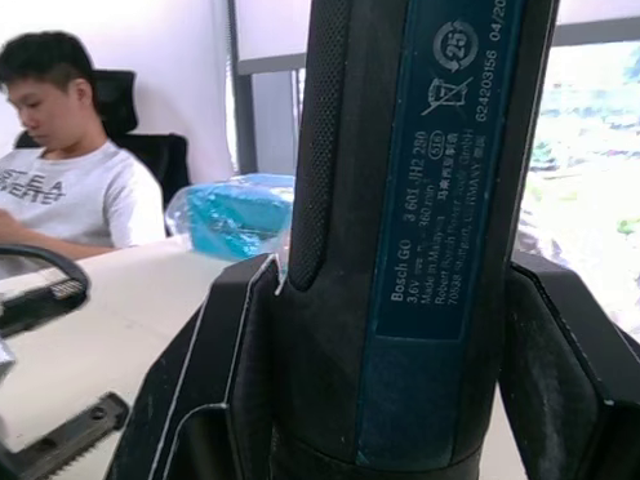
### Determine whether pixel [374, 316] is positioned at a distance of less than 4 cm from the camera. True or false?
False.

### Guess how far pixel [351, 369] is from the lens.
7.4 cm.

### Between pixel [596, 320] and pixel [76, 121], which is further from where the shot was taken?
Pixel [76, 121].

### How far off is pixel [80, 177] from whoever took this picture?
102.8 cm.

### the depth at pixel [323, 261]?
7.2 cm.

### Camera distance of pixel [355, 164]?
6.7 cm.

